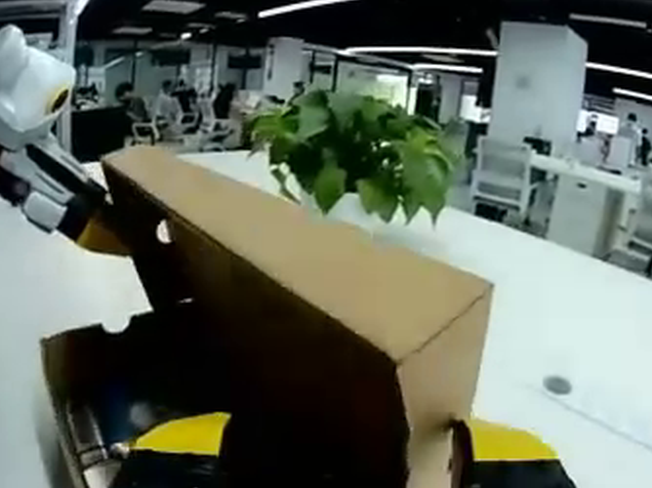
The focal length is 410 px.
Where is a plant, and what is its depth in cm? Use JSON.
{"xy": [344, 143], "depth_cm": 63.5}
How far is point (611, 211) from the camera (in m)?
2.739
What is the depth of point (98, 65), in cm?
504.4
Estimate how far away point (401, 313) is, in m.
0.091
